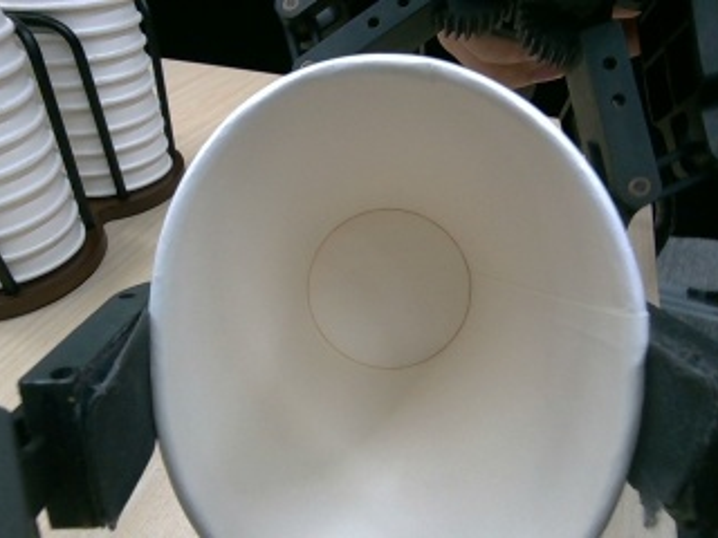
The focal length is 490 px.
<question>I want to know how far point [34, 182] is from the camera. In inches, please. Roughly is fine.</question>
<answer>It's roughly 9 inches from the lens.</answer>
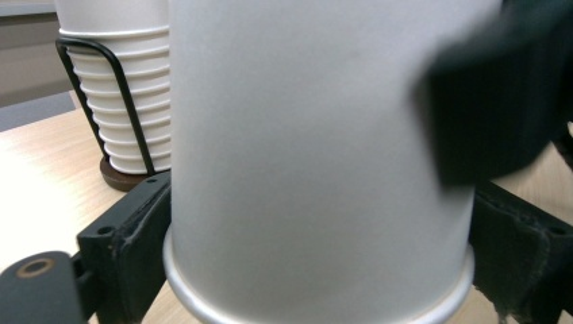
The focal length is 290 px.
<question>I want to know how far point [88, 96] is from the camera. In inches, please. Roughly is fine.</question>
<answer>It's roughly 9 inches from the lens.</answer>
